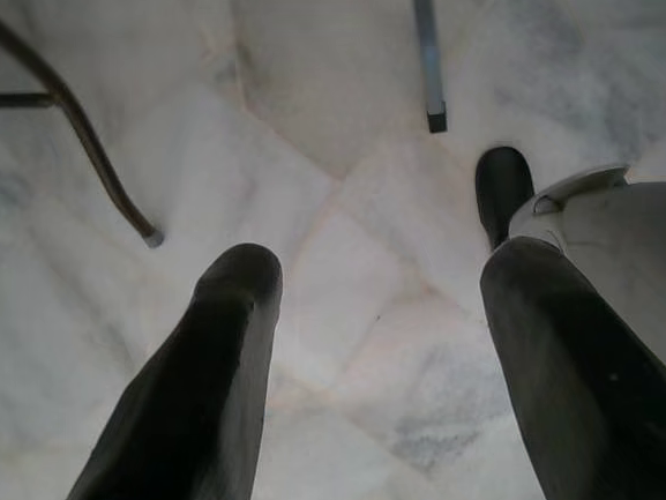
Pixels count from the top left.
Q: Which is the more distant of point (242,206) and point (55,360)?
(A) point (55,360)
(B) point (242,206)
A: A
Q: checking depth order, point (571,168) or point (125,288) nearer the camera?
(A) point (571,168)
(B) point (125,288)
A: A
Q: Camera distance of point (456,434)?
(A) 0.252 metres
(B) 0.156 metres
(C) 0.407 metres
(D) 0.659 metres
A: D
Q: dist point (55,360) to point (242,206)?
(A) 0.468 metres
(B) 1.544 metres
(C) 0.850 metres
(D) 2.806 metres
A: A
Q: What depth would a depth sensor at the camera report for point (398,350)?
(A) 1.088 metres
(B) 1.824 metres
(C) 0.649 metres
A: C
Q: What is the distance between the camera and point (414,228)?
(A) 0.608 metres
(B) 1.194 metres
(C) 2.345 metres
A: A
